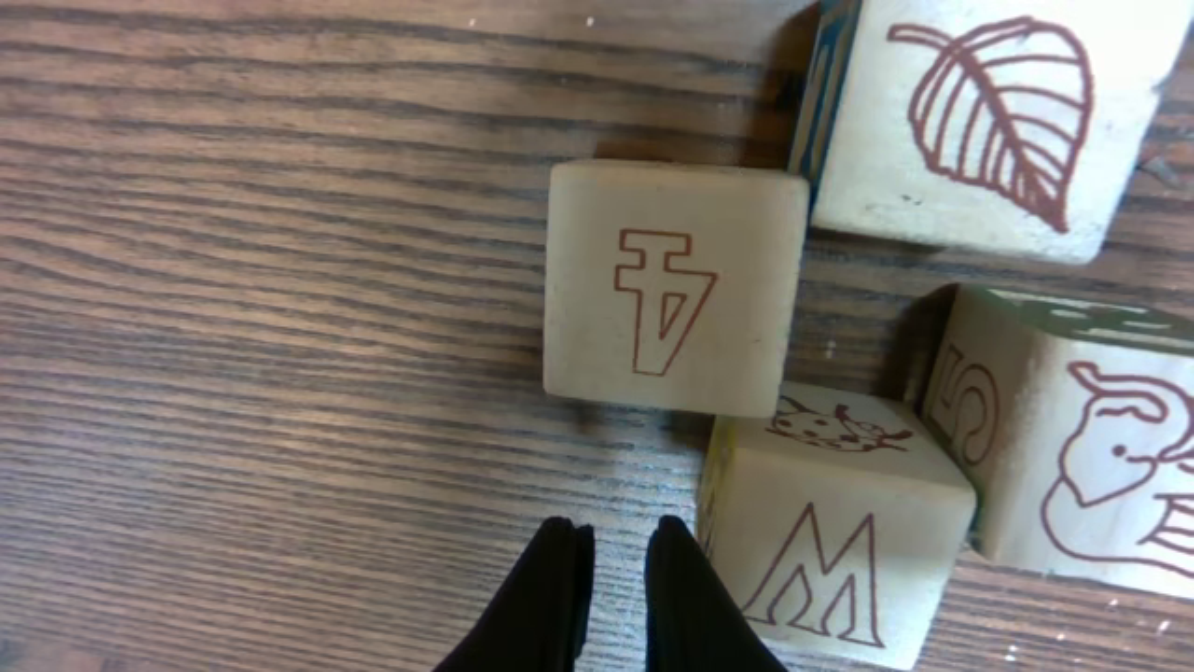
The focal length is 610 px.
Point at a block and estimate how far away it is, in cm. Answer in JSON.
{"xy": [674, 236], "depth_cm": 7.1}
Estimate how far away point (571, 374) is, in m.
0.08
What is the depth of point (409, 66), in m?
0.10
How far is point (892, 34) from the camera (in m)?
0.06
